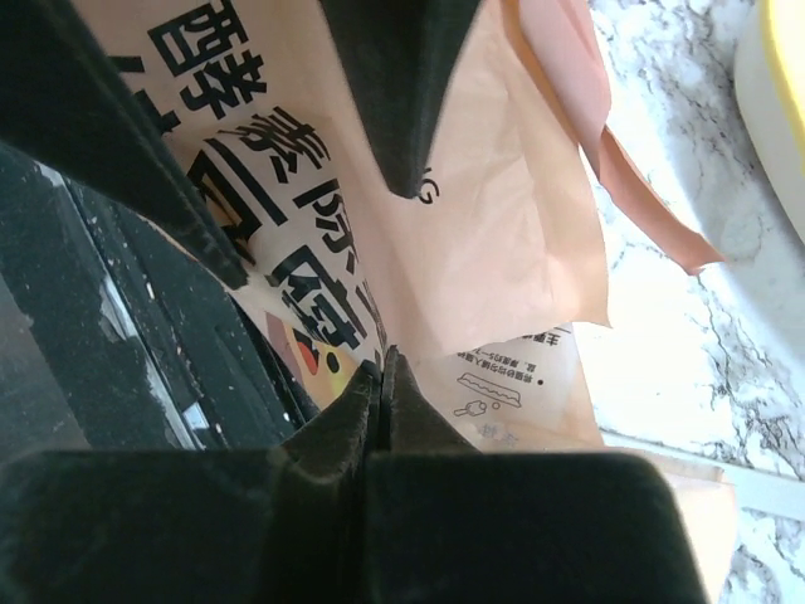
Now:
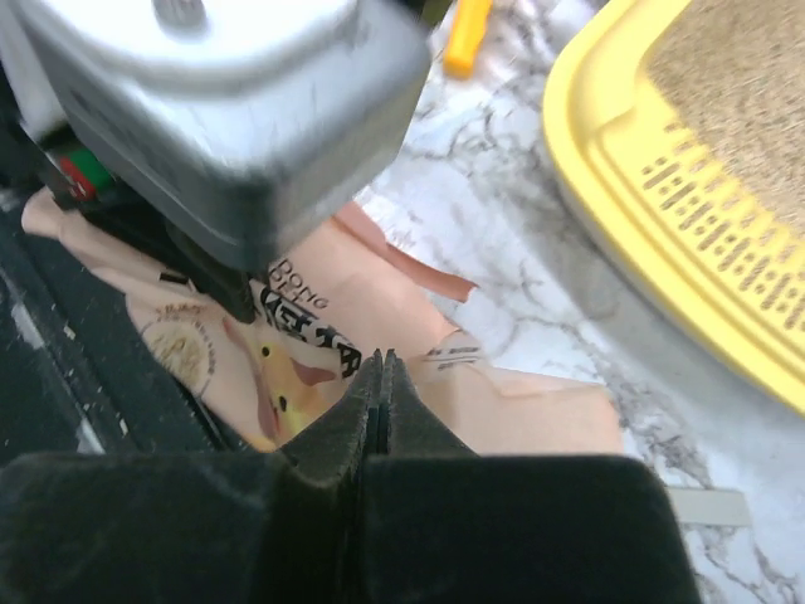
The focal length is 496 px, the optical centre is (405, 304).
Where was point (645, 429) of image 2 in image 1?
[748, 401]
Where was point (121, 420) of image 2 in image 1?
[148, 283]
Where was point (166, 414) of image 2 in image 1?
[197, 285]
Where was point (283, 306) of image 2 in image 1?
moved
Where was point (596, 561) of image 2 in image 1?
on the gripper
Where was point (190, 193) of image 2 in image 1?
moved
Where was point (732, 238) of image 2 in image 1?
out of view
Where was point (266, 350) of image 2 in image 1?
moved
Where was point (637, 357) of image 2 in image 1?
[764, 317]
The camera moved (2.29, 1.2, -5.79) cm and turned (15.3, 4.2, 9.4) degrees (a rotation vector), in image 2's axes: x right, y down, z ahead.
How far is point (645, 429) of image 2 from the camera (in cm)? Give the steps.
In image 1: (748, 401)
Lens distortion: small
Corrected for the turn = (748, 401) rotated by (-15.3, -4.2, -9.4) degrees = (742, 482)
Parallax in x = 742 - 645 = 97 px
Pixels from centre = 742 - 405 = 337 px
Depth = (focal length · move right - pixels from centre · move ahead) / parallax = (496 · 2.29 - 337 · (-5.79)) / 97 = (1135.84 - (-1951.23)) / 97 = 3087.07 / 97 = 31.8 cm
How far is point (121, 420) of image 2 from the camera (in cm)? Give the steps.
In image 1: (148, 283)
Lens distortion: small
Corrected for the turn = (148, 283) rotated by (-15.3, -4.2, -9.4) degrees = (101, 469)
Parallax in y = 469 - 420 = 49 px
Pixels from centre = 469 - 304 = 165 px
Depth = (focal length · move down - pixels from centre · move ahead) / parallax = (496 · 1.2 - 165 · (-5.79)) / 49 = (595.2 - (-955.35)) / 49 = 1550.55 / 49 = 31.6 cm
